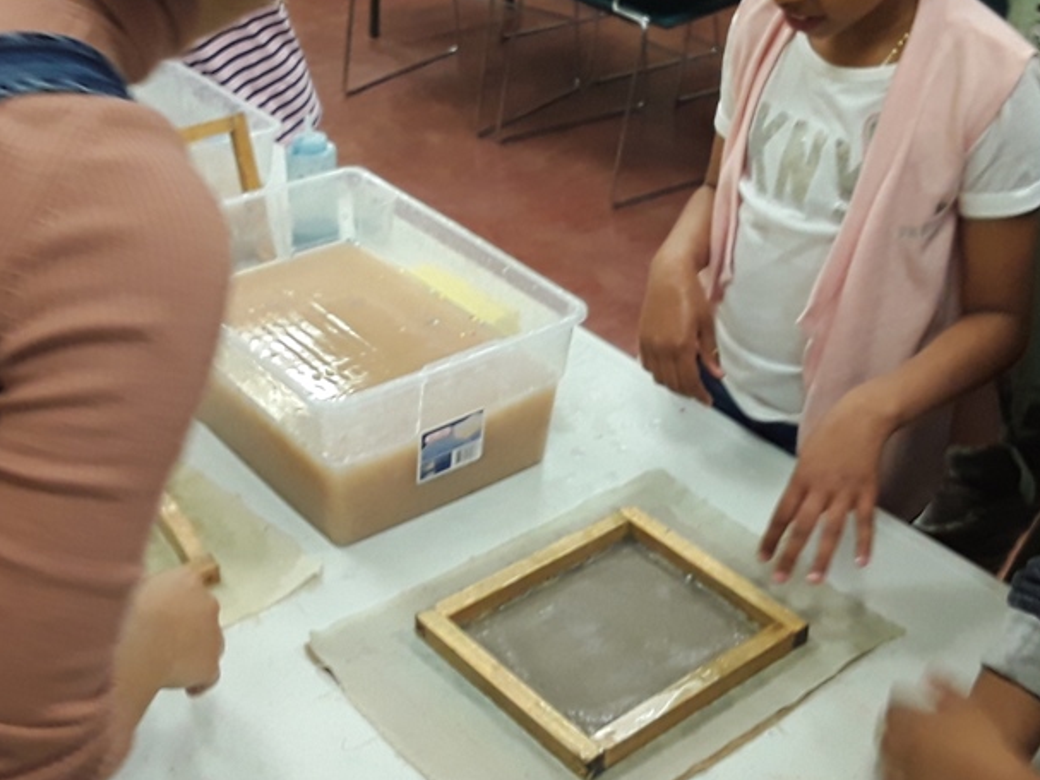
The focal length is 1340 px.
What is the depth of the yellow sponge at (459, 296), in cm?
129.0
